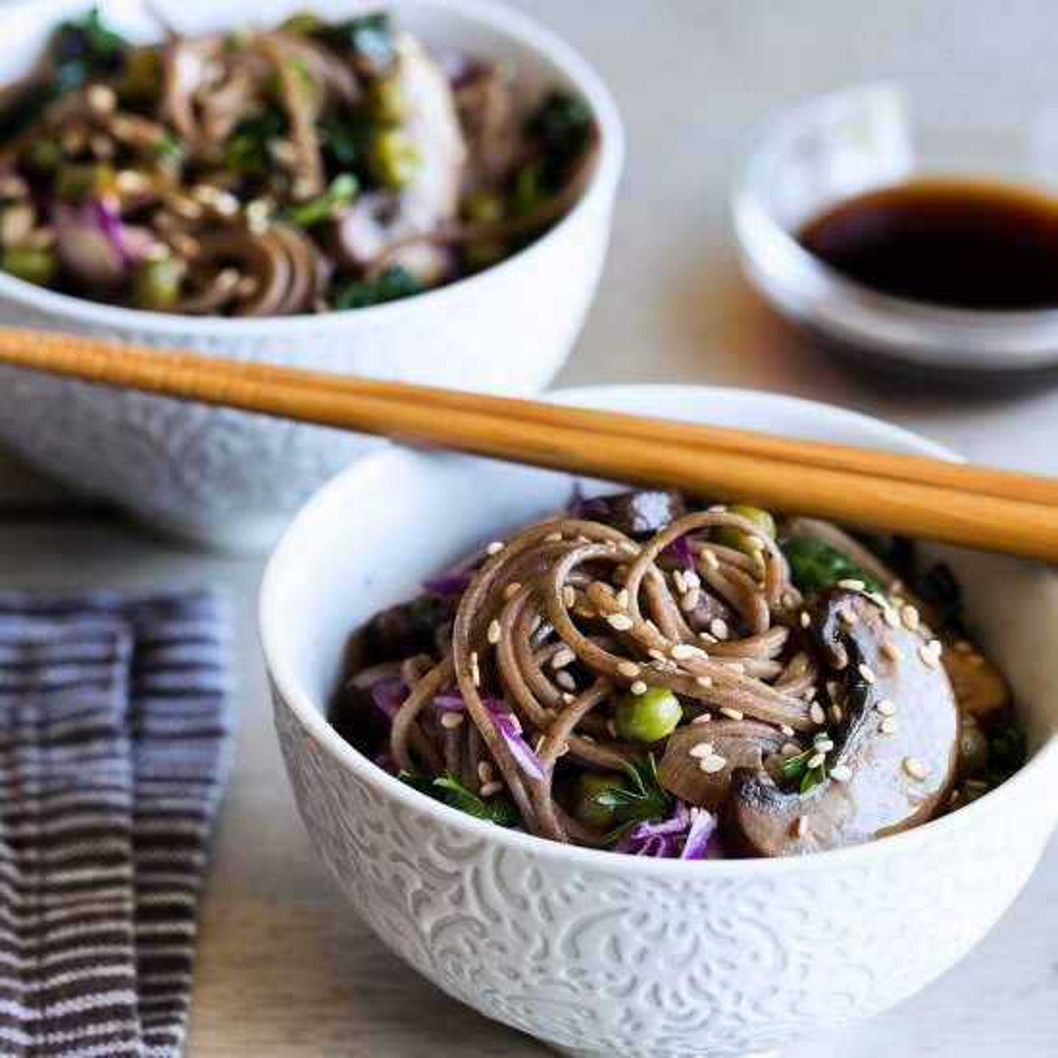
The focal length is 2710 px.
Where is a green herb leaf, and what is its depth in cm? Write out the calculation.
Location: (464, 799)
Edges: (401, 774), (516, 818)
Size in pixels = √((516 − 401)² + (818 − 774)²) = 123 px
Physical size ≈ 1.9 cm
Depth = focal length × physical size / size in pixels = 2710 × 1.9 / 123 = 41.9 cm
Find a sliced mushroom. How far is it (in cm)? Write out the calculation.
Location: (866, 743)
Edges: (795, 855), (918, 635)
Size in pixels = √((918 − 795)² + (855 − 635)²) = 252 px
Physical size ≈ 3.8 cm
Depth = focal length × physical size / size in pixels = 2710 × 3.8 / 252 = 40.9 cm
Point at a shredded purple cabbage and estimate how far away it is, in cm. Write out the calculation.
Location: (670, 835)
Edges: (614, 847), (714, 828)
Size in pixels = √((714 − 614)² + (847 − 828)²) = 102 px
Physical size ≈ 1.5 cm
Depth = focal length × physical size / size in pixels = 2710 × 1.5 / 102 = 39.9 cm
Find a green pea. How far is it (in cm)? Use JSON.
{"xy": [743, 537], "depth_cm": 43.7}
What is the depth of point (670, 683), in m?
0.41
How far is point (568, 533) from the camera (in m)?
0.43
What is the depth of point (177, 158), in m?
0.55
